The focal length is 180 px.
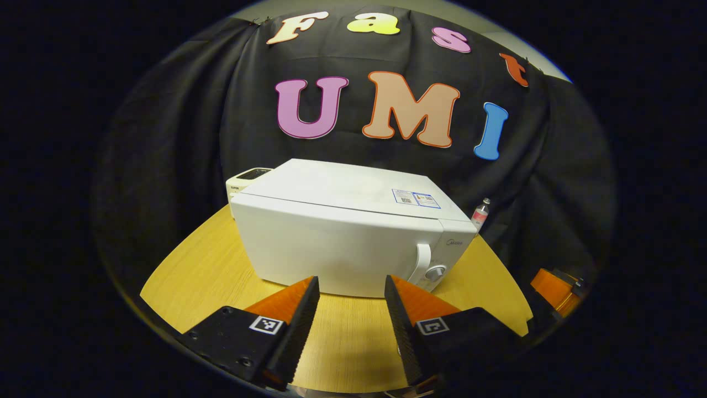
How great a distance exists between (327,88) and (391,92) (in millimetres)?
233

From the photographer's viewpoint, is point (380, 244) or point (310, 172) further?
point (310, 172)

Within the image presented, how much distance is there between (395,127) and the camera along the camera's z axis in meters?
0.557

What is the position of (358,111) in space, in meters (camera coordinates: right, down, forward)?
(0.020, -0.366, 0.554)

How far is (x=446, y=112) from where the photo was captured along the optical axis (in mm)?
498

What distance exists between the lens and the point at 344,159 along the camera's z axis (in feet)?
2.151

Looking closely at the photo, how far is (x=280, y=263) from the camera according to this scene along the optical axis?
0.901 feet

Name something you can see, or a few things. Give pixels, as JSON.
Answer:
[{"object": "wooden table", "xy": [204, 270]}]

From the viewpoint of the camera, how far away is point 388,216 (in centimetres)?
23.0

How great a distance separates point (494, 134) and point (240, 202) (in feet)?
2.850

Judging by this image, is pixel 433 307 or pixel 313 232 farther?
pixel 313 232

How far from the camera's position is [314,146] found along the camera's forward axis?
651mm

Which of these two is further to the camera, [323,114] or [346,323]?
[323,114]

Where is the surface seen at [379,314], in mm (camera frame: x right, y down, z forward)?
(53, 258, 287)

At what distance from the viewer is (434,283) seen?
27.2 centimetres

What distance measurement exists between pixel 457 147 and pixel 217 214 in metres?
0.969

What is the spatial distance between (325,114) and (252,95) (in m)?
0.394

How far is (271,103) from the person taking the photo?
0.585 m
